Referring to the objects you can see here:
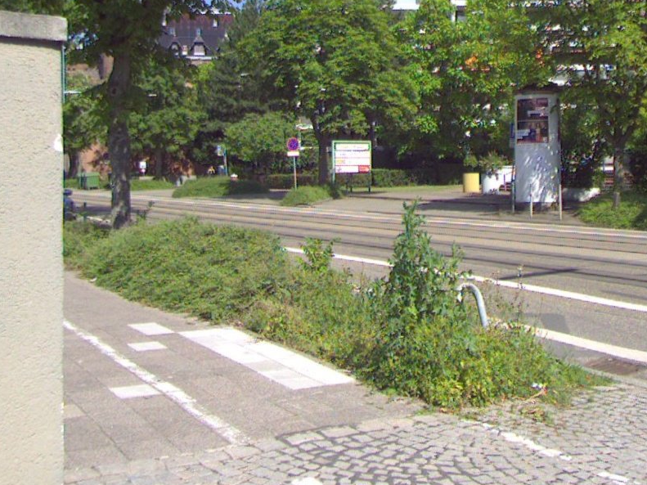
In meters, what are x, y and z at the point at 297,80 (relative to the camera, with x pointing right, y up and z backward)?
(-1.23, 7.20, -36.93)

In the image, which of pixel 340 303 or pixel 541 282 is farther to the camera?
pixel 541 282

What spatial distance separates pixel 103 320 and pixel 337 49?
31.0m

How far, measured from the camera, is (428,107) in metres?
48.7

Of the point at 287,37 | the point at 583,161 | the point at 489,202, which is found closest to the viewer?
the point at 489,202

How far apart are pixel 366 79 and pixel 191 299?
34.9m

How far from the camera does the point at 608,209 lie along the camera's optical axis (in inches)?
869

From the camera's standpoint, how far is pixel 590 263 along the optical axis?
1206 cm

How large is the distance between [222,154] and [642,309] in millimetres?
57787

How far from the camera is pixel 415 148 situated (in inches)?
2237

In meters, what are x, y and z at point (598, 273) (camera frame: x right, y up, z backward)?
(3.81, -0.41, -11.14)

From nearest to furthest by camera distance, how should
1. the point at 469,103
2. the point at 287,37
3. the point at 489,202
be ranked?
the point at 489,202 → the point at 287,37 → the point at 469,103

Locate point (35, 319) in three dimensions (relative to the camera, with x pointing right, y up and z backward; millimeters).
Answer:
(-2867, -726, -8147)

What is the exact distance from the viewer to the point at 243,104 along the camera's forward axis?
63730 millimetres

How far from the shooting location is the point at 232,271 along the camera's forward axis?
917cm

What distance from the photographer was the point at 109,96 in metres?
14.4

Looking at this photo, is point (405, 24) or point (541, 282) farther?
point (405, 24)

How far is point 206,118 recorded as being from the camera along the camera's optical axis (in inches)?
2524

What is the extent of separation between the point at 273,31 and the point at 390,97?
6457 mm

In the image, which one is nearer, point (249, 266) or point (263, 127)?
point (249, 266)

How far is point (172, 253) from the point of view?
1011cm

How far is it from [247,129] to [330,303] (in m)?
50.2

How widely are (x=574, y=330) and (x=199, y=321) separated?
3.81 m
